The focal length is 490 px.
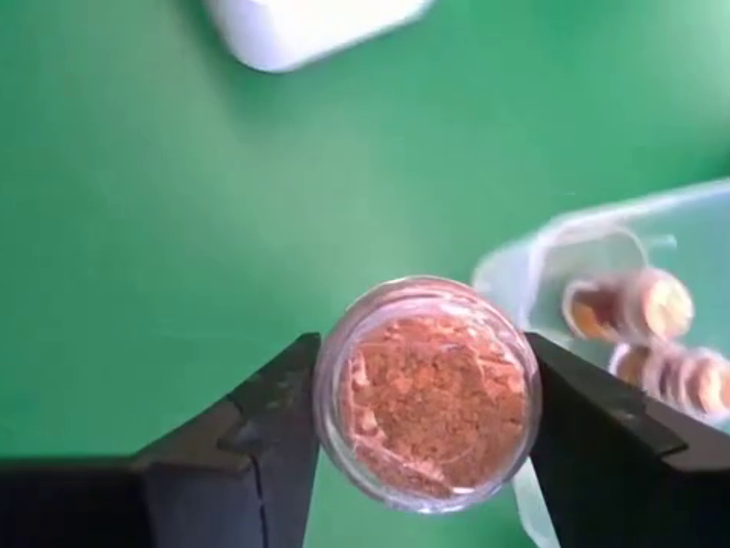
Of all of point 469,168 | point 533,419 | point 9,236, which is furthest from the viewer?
point 469,168

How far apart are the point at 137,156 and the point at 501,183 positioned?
200mm

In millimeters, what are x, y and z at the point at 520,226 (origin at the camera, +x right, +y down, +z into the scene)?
(92, -28, 289)

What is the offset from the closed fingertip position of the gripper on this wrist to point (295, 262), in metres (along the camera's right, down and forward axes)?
(-0.050, -0.024, 0.156)

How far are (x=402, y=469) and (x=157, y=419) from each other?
0.203m

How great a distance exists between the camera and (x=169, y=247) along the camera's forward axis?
0.835ft

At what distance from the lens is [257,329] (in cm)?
26.0

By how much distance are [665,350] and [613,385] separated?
0.230m

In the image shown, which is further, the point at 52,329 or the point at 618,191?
the point at 618,191

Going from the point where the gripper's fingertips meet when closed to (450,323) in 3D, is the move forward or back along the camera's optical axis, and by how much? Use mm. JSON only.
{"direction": "back", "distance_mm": 21}

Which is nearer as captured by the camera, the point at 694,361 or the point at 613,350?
the point at 694,361

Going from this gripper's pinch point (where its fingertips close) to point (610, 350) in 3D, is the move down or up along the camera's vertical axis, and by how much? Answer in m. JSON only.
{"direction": "down", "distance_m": 0.028}

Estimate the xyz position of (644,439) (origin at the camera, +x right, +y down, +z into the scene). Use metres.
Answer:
(0.036, 0.021, 0.062)

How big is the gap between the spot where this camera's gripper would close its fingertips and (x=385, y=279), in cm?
16.4

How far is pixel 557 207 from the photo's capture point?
29.4 centimetres

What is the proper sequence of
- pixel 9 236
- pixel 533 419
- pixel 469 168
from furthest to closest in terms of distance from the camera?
1. pixel 469 168
2. pixel 9 236
3. pixel 533 419

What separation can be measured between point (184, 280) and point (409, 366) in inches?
7.75

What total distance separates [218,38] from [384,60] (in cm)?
9.1

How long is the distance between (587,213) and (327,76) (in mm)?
175

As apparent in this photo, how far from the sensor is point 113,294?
9.79 inches

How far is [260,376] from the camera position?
8.0 cm

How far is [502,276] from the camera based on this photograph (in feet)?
0.931

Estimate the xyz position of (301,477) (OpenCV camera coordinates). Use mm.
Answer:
(-9, 30, 73)

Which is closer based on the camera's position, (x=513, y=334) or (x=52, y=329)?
(x=513, y=334)

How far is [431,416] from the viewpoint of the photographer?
0.084 m

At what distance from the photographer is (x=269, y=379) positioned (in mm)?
80

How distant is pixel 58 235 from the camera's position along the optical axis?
24.6 cm
